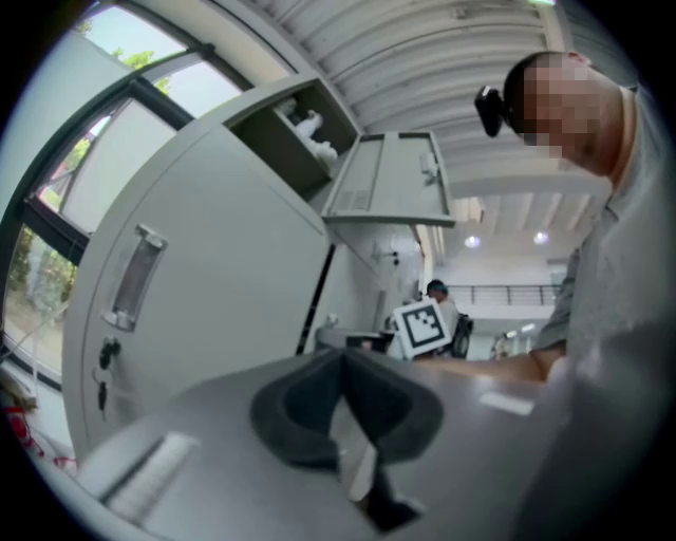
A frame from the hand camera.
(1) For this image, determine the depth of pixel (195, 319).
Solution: That's 15 centimetres.
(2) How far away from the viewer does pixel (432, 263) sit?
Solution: Depth: 625 centimetres.
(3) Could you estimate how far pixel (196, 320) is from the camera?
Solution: 15 centimetres, roughly.
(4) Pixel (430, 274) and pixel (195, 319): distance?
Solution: Roughly 678 centimetres.
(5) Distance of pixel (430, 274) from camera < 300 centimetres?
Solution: no
